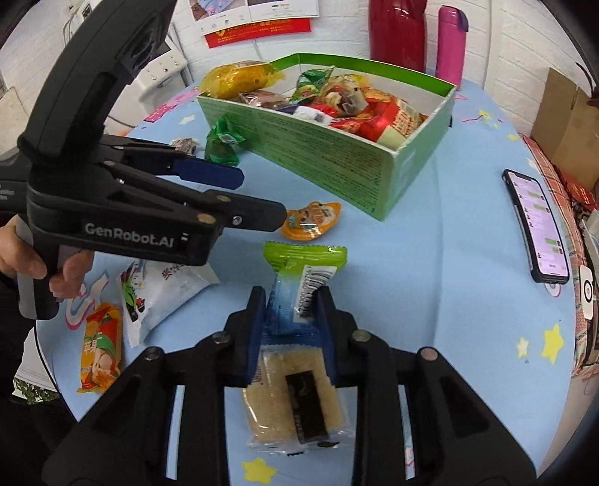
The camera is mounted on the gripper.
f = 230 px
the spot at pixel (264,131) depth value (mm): 209
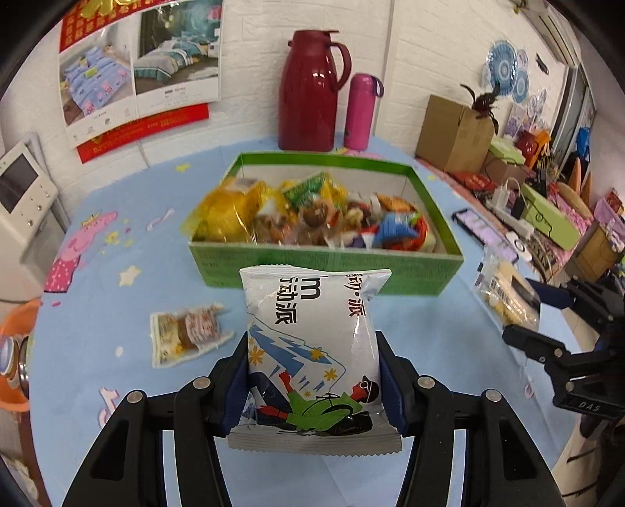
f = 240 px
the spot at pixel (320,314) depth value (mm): 96
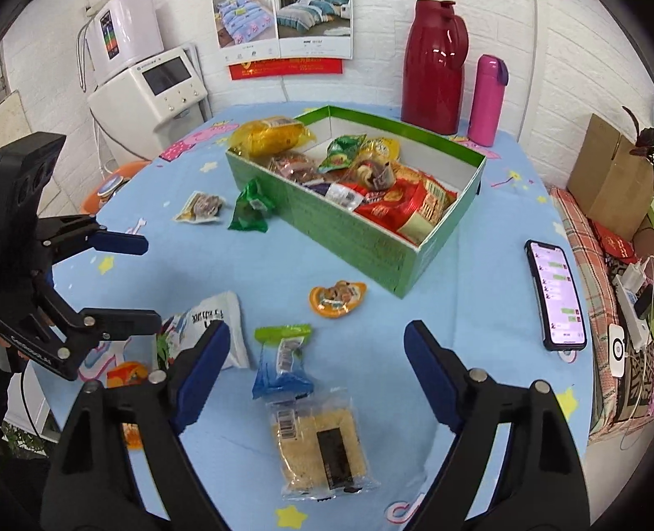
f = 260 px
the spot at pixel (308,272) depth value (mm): 255
